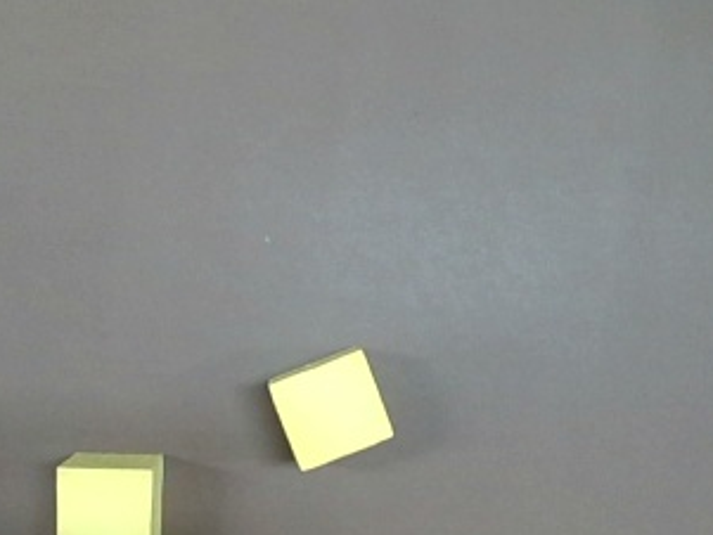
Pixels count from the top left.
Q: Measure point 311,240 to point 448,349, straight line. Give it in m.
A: 0.118m
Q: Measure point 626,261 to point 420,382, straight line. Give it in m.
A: 0.160m
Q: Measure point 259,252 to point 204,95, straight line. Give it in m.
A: 0.109m
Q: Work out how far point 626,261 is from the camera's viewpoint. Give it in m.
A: 0.631m
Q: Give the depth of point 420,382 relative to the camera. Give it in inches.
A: 24.3in
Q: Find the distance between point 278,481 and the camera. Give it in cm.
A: 60.9cm
